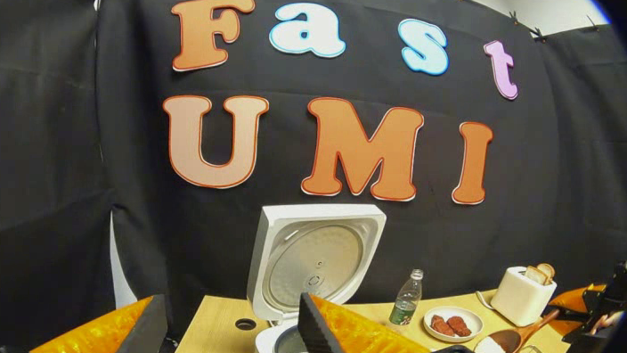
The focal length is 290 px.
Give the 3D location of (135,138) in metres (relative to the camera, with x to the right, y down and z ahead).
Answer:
(-0.579, -0.151, 0.802)

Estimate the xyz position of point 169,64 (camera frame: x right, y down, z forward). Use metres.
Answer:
(-0.438, -0.423, 0.770)

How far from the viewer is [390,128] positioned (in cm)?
84.2

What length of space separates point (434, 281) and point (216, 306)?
766 mm

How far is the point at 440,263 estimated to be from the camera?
0.921 meters

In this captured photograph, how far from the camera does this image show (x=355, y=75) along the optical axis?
32.42 inches

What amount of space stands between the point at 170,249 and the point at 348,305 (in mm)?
664

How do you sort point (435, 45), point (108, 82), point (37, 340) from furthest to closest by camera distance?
point (435, 45)
point (108, 82)
point (37, 340)

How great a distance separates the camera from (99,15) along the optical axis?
2.241 ft

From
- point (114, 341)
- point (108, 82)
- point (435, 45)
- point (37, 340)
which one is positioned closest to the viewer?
point (114, 341)

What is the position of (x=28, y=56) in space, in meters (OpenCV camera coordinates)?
(-0.649, -0.358, 0.363)

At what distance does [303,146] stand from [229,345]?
25.24 inches

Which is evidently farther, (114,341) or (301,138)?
(301,138)

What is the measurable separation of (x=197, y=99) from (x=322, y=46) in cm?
43.5

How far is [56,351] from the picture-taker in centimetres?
5.2

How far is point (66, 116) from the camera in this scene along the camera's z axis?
549mm

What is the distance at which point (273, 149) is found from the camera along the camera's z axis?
0.821 metres

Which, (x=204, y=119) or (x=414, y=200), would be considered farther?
(x=414, y=200)

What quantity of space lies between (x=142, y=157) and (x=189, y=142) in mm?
192

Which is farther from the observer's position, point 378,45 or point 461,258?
point 461,258

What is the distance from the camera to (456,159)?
2.893 feet

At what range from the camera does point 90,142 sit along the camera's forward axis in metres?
0.680

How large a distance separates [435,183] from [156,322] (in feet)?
2.991
